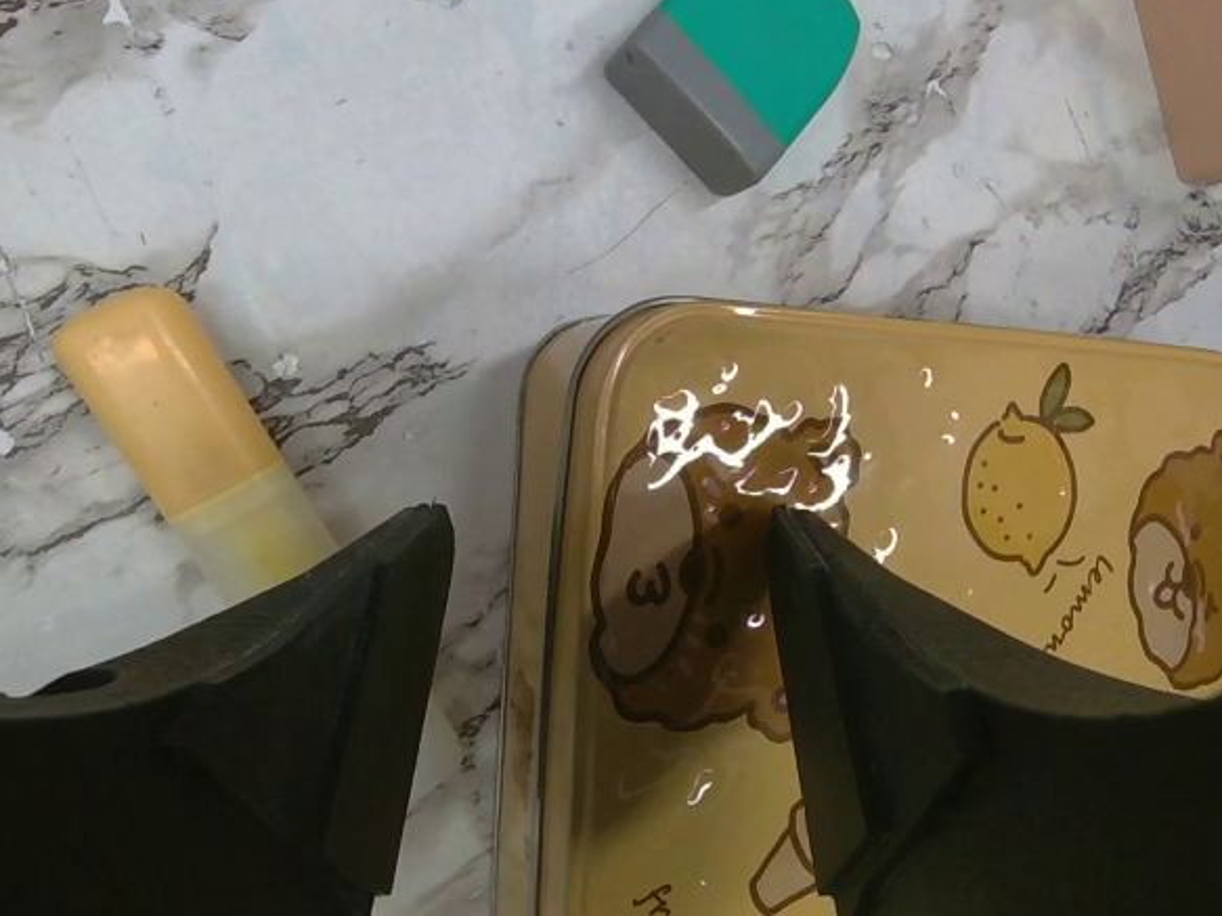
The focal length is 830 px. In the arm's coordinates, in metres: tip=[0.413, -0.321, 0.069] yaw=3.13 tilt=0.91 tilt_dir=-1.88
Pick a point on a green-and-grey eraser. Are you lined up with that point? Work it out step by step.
Green-and-grey eraser: pixel (743, 55)
Going straight down, the gripper lands at: (606, 527)
Offset right in the image ~ 0.039 m
Offset up in the image ~ 0.099 m
Image right, in the arm's axes = (cos(yaw), sin(yaw)) = (cos(3.13), sin(3.13)) = (-1.000, 0.012)
Image up, in the arm's axes = (-sin(yaw), cos(yaw)) = (-0.012, -1.000)
Move = offset right * image right + offset up * image up = 0.039 * (-1.000, 0.012) + 0.099 * (-0.012, -1.000) = (-0.040, -0.099) m
New position = tip + move = (0.413, -0.321) + (-0.040, -0.099) = (0.373, -0.420) m
Distance to move = sqrt((-0.040)**2 + (-0.099)**2) = 0.107 m
Lined up (within 0.02 m)? 0.107 >= 0.02, so no
